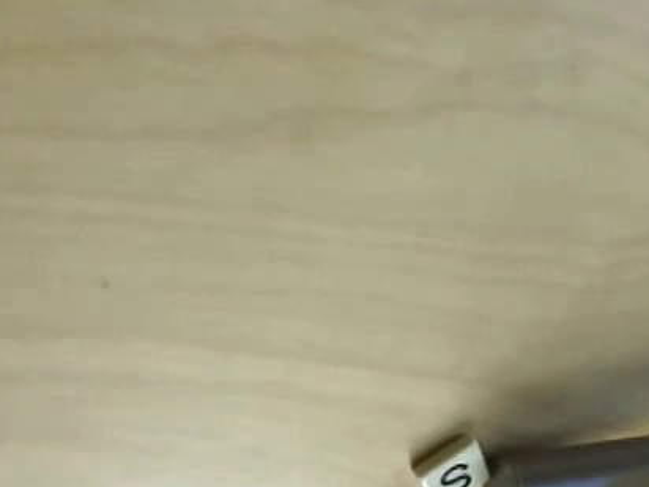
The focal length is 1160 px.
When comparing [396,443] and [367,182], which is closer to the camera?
[367,182]

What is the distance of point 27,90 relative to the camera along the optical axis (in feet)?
0.696

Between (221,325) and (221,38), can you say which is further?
(221,325)

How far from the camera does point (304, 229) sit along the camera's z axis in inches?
9.83

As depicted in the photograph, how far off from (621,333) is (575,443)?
4.0 cm

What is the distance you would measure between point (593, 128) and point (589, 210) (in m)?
0.023

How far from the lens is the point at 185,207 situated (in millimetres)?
236

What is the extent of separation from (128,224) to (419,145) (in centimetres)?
6.2

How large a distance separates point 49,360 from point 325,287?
5.9cm

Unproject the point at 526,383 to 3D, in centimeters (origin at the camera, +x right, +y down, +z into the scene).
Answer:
(5.4, 3.8, 30.5)

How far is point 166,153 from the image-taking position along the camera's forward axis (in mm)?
228

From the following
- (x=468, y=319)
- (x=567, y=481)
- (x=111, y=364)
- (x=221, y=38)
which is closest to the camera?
(x=221, y=38)

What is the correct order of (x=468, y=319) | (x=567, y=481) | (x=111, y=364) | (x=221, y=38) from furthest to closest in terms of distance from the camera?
(x=567, y=481)
(x=468, y=319)
(x=111, y=364)
(x=221, y=38)

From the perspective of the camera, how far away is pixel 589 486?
0.314 m

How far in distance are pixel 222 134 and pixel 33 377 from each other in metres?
0.062

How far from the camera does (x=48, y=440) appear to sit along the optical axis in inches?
9.95

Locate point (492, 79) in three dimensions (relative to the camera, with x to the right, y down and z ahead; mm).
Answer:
(36, -35, 248)

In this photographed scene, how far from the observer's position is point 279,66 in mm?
228

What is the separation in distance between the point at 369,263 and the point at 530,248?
44 mm

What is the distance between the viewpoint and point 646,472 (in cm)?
32.0

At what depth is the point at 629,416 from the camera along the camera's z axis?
0.332 metres

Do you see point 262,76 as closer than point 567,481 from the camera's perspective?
Yes

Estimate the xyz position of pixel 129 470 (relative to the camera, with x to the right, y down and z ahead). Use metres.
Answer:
(-0.042, 0.051, 0.266)
